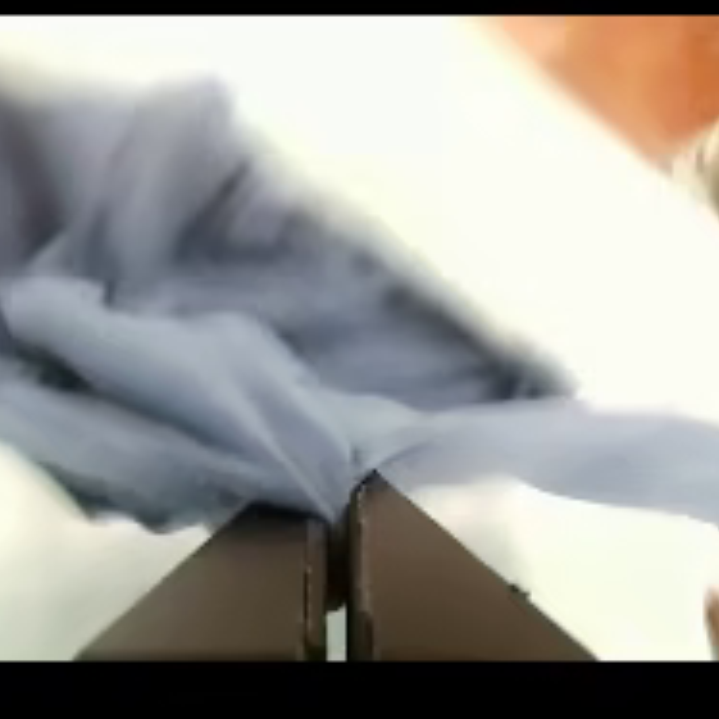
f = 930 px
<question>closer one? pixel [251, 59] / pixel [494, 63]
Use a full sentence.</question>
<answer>Between pixel [494, 63] and pixel [251, 59], the nearer to the camera turns out to be pixel [251, 59].</answer>
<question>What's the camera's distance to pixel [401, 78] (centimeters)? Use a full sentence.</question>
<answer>Pixel [401, 78] is at a depth of 63.6cm.</answer>
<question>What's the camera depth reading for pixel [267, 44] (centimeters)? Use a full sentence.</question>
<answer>The distance between the camera and pixel [267, 44] comes out to 53.0cm.</answer>
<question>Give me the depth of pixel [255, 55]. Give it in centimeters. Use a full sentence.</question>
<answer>Measured from the camera, pixel [255, 55] is 52.0cm away.</answer>
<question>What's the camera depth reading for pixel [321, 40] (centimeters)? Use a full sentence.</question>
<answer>Pixel [321, 40] has a depth from the camera of 57.2cm.</answer>
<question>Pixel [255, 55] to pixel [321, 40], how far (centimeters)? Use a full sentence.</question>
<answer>A string stretched from pixel [255, 55] to pixel [321, 40] would measure 6.8cm.</answer>
